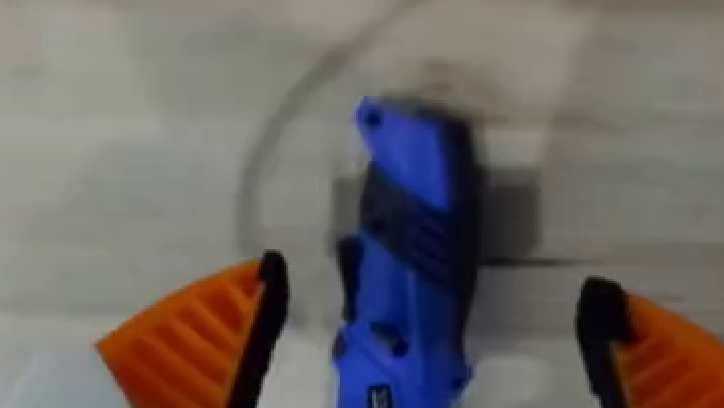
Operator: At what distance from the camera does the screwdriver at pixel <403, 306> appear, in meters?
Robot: approx. 0.274 m
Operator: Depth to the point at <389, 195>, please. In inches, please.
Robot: approx. 10.7 in
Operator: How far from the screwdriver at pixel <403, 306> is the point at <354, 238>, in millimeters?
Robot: approx. 33 mm
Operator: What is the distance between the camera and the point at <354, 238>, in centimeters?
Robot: approx. 28.3 cm
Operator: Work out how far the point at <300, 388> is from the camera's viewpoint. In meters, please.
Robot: approx. 0.327 m
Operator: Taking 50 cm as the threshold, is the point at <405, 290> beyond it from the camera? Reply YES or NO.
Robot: NO
